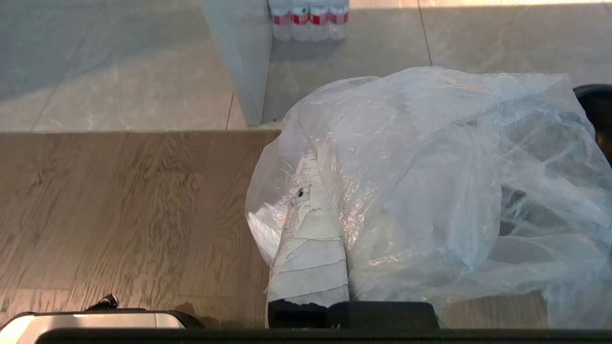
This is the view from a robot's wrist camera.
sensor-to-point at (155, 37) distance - 111.8cm
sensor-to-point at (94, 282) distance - 72.0cm
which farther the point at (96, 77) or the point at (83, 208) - The point at (96, 77)
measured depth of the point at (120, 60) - 107.2cm
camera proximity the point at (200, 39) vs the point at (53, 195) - The point at (53, 195)
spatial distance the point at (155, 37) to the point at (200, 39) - 17.4cm
